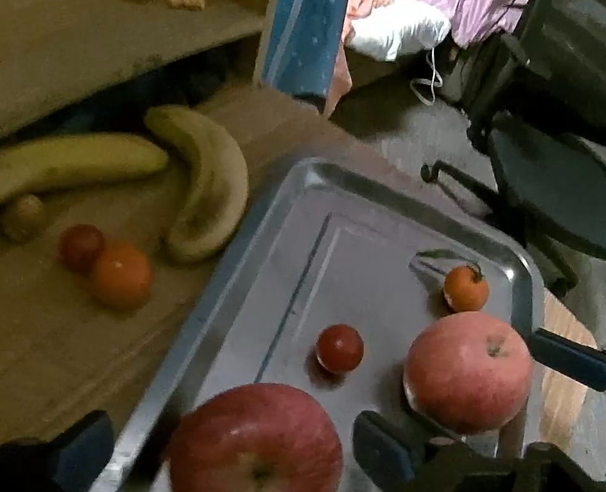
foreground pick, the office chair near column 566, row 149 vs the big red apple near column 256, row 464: the big red apple
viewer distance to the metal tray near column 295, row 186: 31.1 cm
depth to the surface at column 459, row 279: 27.6 cm
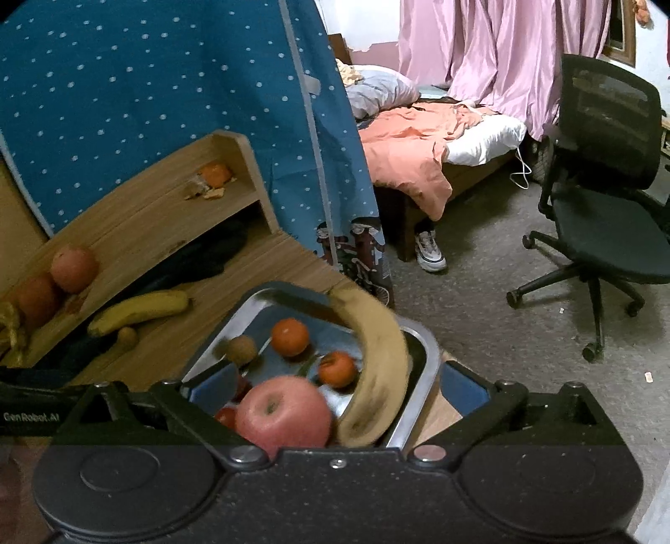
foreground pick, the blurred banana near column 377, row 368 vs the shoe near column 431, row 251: the blurred banana
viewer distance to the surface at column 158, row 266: 34.6 cm
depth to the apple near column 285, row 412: 18.5 cm
